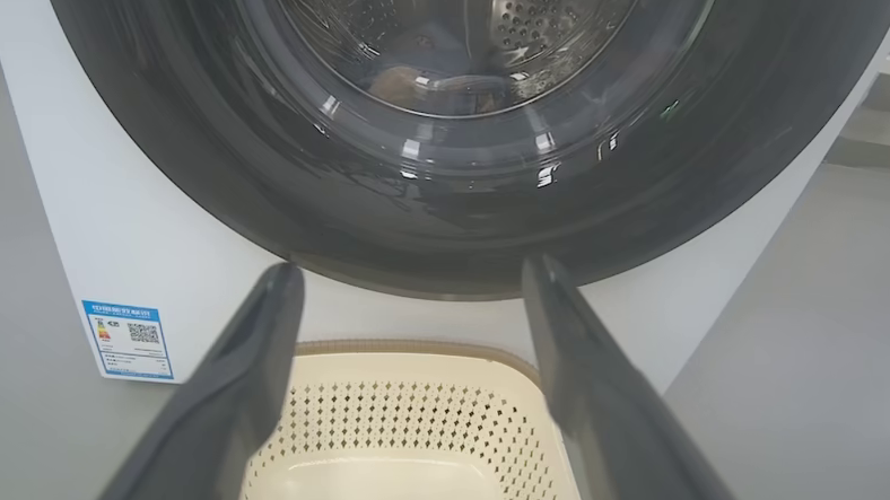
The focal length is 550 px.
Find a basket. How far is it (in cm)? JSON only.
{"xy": [402, 362], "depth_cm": 47.5}
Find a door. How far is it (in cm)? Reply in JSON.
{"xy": [137, 64], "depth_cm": 30.6}
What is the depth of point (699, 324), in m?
0.494
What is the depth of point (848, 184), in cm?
110.2
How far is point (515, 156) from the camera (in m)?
0.380
